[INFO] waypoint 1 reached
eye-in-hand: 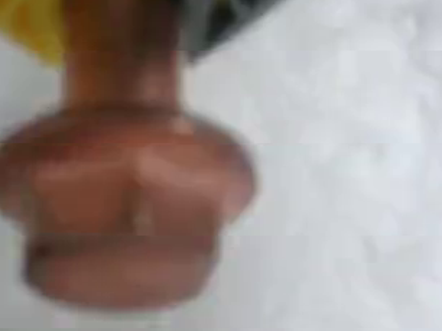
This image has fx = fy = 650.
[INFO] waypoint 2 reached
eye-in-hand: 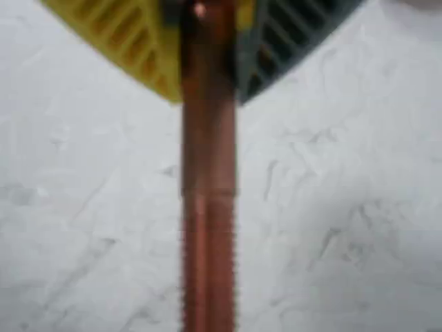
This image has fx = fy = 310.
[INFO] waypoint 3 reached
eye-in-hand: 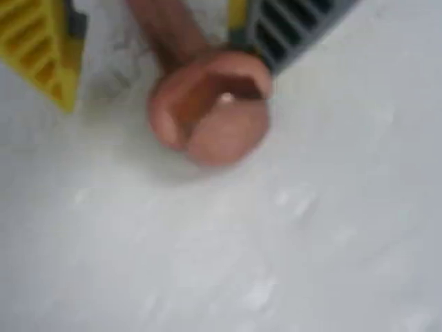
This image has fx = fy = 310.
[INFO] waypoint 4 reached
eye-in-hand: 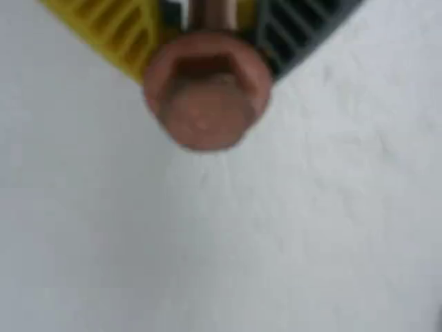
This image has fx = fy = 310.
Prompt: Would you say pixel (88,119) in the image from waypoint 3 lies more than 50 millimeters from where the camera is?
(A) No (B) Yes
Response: (B)

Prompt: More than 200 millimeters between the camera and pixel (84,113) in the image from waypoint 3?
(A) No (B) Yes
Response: (A)

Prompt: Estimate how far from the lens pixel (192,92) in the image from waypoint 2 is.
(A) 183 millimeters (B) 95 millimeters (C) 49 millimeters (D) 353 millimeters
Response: (B)

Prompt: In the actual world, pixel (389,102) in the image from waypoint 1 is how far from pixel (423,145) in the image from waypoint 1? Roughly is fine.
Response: 14 millimeters

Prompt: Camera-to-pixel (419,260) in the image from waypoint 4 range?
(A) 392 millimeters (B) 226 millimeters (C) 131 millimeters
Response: (B)

